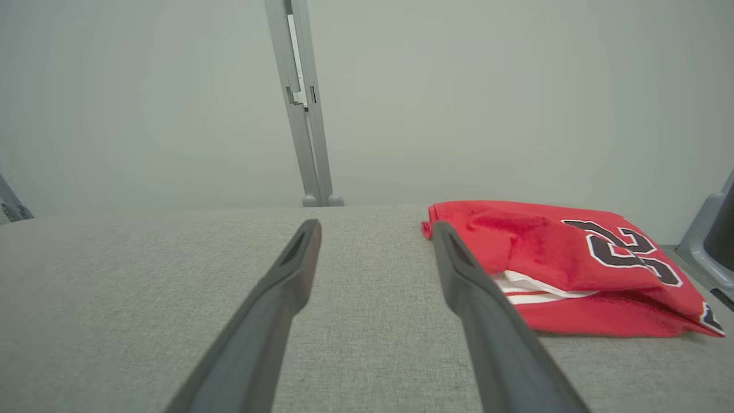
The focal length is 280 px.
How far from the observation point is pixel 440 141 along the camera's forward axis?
641mm

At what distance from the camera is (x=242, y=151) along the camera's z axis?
69.2cm

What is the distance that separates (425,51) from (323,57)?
205mm

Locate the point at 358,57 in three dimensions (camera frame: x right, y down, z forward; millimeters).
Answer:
(-18, -299, 569)

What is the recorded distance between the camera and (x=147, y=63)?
0.605m

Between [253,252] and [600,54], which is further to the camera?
[600,54]

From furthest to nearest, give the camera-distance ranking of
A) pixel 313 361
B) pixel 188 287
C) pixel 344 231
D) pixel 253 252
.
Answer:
pixel 344 231, pixel 253 252, pixel 188 287, pixel 313 361

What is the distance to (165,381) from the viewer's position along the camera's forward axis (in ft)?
0.654

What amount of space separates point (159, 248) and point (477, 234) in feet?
1.231

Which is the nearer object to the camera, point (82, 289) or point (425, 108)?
point (82, 289)

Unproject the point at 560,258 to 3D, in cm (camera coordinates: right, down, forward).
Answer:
(17.7, 4.9, 25.7)

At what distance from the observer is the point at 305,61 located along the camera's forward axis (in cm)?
58.1

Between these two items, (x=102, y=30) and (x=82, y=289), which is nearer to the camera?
(x=82, y=289)

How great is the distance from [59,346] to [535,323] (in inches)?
15.37

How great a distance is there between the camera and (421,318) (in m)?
0.237

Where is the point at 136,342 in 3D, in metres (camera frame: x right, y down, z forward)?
(-0.191, 0.113, 0.228)

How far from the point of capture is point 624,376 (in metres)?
0.188

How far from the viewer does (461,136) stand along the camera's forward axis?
63.1cm

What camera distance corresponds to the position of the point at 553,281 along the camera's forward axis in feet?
0.793

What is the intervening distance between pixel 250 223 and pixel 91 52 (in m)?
0.620

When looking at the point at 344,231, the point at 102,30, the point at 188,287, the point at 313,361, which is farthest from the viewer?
the point at 102,30

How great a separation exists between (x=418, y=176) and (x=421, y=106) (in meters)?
0.162

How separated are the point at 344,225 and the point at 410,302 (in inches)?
5.97
